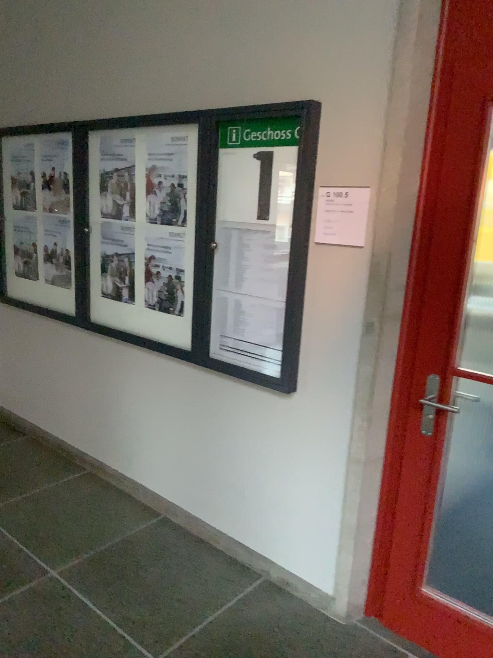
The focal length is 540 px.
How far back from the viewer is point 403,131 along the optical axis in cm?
185

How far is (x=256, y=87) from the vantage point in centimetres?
219

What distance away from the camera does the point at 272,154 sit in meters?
2.18

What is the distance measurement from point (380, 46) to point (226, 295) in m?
1.15

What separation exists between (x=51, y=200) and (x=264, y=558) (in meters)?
2.33

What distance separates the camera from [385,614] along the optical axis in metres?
2.18

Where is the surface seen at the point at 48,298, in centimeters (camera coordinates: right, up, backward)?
(-124, 15, -344)

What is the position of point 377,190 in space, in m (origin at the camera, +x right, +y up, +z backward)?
(0.46, 0.46, -1.90)

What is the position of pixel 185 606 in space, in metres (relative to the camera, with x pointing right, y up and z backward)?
(-0.25, -1.16, -2.23)

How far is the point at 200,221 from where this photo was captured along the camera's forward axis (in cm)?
249

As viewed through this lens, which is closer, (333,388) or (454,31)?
(454,31)

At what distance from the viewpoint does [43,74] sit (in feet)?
10.4

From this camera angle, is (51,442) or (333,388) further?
(51,442)

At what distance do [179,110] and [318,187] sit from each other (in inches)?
33.7

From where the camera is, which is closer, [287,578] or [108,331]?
[287,578]

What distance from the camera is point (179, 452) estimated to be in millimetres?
2791

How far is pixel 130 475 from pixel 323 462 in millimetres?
1331

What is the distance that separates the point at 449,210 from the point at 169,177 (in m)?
1.34

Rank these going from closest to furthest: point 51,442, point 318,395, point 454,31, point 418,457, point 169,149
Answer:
point 454,31 < point 418,457 < point 318,395 < point 169,149 < point 51,442

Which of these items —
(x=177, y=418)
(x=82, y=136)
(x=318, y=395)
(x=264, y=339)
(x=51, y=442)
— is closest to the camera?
(x=318, y=395)

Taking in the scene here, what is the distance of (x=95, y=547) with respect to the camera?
8.36 ft

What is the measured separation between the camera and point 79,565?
2418mm

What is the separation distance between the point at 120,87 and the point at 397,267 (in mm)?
1725
